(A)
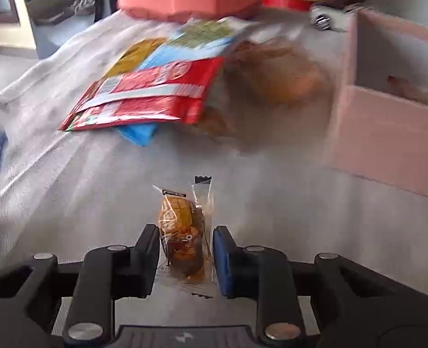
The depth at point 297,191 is 8.6 inches.
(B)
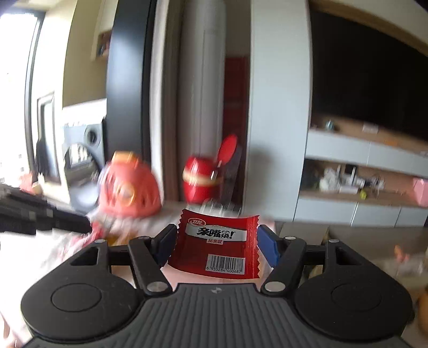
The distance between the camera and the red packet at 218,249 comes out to 4.8 inches.
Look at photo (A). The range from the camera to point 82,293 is 2.7 inches.
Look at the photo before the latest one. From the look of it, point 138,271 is 3.6 inches from the camera.
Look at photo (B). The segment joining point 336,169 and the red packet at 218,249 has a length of 74.5 inches.
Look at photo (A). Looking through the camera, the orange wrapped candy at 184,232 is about 5.3 inches away.
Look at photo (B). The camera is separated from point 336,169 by 64.3 inches.
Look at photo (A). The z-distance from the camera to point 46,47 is 60.1 inches.
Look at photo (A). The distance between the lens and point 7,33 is 63.9 inches.
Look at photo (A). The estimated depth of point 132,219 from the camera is 8.0 inches.
